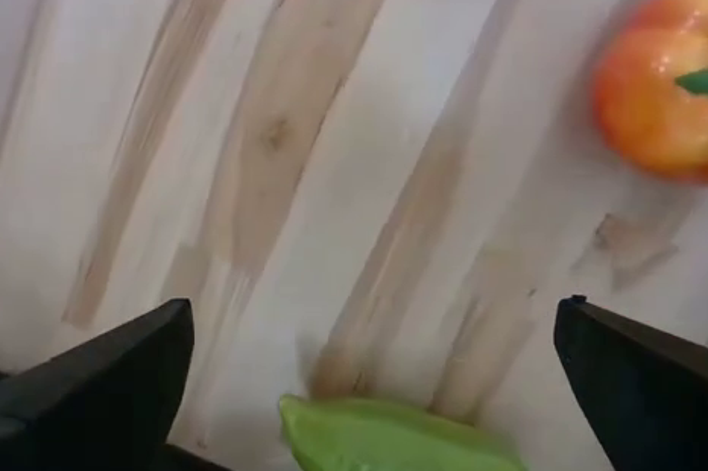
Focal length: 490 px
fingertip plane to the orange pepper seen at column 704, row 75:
6.9 cm
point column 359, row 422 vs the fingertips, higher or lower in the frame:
lower
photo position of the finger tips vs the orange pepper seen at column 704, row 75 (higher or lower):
lower
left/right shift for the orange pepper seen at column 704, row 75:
11.0 cm to the right
